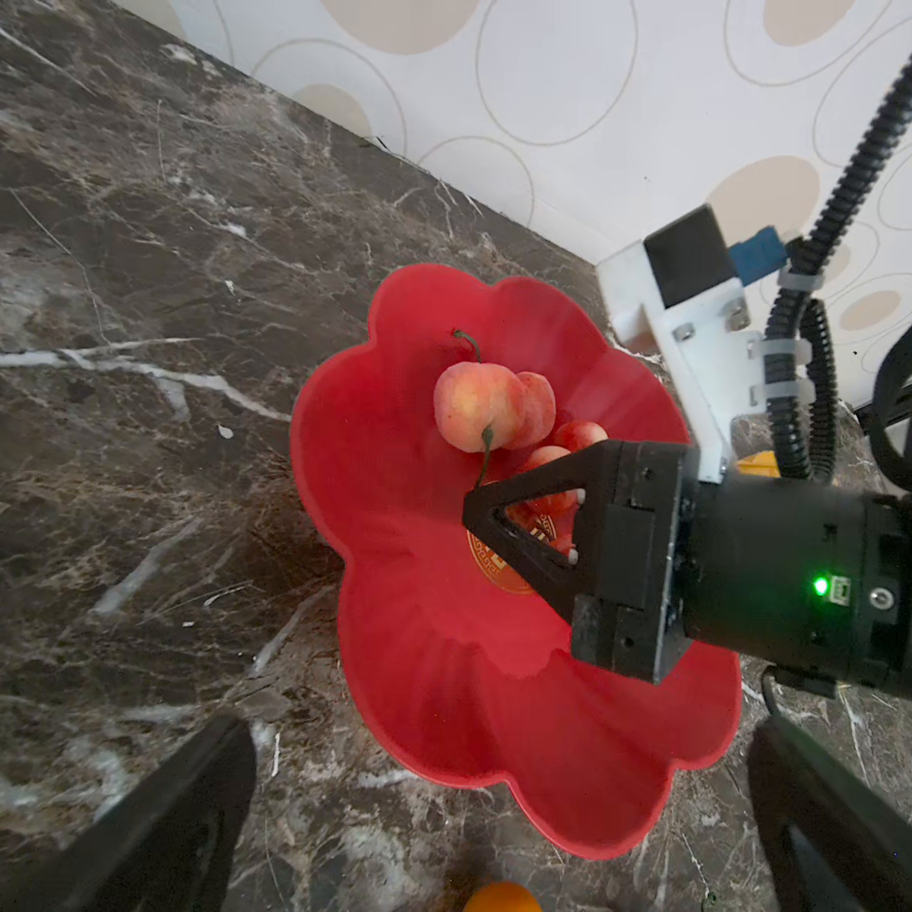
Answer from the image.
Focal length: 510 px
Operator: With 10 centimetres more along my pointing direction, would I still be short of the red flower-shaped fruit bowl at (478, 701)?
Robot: nope
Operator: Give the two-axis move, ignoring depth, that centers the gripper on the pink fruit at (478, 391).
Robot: left: 0.9 centimetres and up: 0.4 centimetres
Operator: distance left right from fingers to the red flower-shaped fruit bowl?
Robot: left: 0.8 centimetres
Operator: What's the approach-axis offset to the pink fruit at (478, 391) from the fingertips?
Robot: 16.8 centimetres
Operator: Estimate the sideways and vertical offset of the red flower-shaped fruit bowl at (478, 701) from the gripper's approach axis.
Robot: left: 0.8 centimetres and down: 9.2 centimetres
